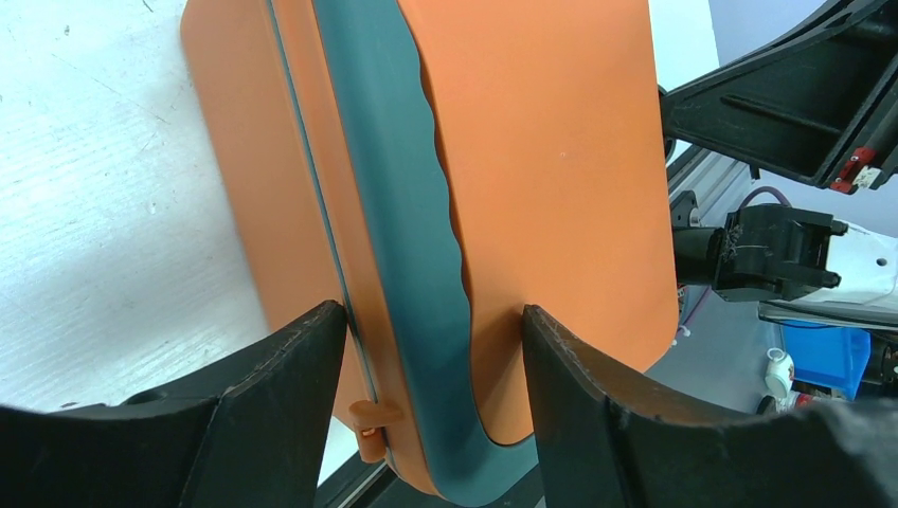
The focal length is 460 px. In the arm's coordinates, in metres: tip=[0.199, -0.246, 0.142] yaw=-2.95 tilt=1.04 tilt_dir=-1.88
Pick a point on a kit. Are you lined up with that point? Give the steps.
Kit: pixel (552, 160)
Where the gripper would land if it went straight down: (430, 311)
Error right in the picture ~ 0.034 m
Error up in the picture ~ 0.050 m
Picture right, in the arm's axes = (cos(yaw), sin(yaw)) = (cos(-2.95), sin(-2.95)) = (-0.982, -0.190)
Picture up, in the arm's axes = (-sin(yaw), cos(yaw)) = (0.190, -0.982)
Move = error right * picture right + error up * picture up = 0.034 * (-0.982, -0.190) + 0.050 * (0.190, -0.982) = (-0.024, -0.056) m
Target = tip + move = (0.199, -0.246) + (-0.024, -0.056) = (0.175, -0.302) m
Length of the move = sqrt((-0.024)**2 + (-0.056)**2) = 0.061 m
Lined up (within 0.02 m)? 0.061 >= 0.02, so no
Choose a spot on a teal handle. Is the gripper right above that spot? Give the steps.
Teal handle: pixel (402, 212)
Where the gripper would land if it went straight down: (430, 311)
Error right in the picture ~ -0.025 m
Error up in the picture ~ 0.030 m
Picture right, in the arm's axes = (cos(yaw), sin(yaw)) = (cos(-2.95), sin(-2.95)) = (-0.982, -0.190)
Picture up, in the arm's axes = (-sin(yaw), cos(yaw)) = (0.190, -0.982)
Move = error right * picture right + error up * picture up = -0.025 * (-0.982, -0.190) + 0.030 * (0.190, -0.982) = (0.030, -0.025) m
Target = tip + move = (0.199, -0.246) + (0.030, -0.025) = (0.229, -0.271) m
Length of the move = sqrt(0.030**2 + (-0.025)**2) = 0.039 m
Lined up (within 0.02 m)? 0.039 >= 0.02, so no
